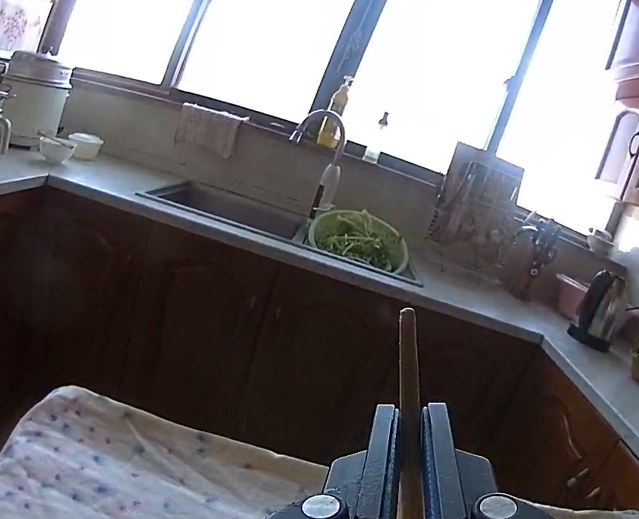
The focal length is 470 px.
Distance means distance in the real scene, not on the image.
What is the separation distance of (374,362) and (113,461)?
87.4 centimetres

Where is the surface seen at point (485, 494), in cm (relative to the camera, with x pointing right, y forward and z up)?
(3.1, 7.8, -4.5)

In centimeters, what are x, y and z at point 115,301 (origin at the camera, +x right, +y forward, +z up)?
(-55.8, 118.5, -10.1)

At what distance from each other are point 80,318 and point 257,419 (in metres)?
0.577

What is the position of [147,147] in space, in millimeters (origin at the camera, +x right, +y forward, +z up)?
(-650, 1633, 416)

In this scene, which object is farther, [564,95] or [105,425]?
[564,95]

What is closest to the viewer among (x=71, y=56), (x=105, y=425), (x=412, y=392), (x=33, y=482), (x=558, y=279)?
(x=412, y=392)

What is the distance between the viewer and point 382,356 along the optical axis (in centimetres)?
117.8

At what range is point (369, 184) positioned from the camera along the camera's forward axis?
1.624 meters

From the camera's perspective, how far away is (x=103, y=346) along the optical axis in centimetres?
121.4

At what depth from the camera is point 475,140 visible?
1747 millimetres

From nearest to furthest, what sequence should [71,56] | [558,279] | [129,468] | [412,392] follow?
[412,392] < [129,468] < [558,279] < [71,56]

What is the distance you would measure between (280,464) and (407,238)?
4.001 feet

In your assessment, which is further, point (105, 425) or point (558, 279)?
point (558, 279)

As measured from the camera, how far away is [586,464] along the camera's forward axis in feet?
2.487

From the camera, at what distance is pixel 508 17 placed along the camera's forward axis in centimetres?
164.1

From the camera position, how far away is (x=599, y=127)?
1.624 meters

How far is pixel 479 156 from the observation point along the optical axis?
1.470 metres

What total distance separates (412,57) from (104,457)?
1734 millimetres

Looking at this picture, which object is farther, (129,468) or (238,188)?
(238,188)

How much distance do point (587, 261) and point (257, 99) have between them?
1.456m

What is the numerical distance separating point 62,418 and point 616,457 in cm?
87.9

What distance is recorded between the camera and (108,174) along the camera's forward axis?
1315 mm
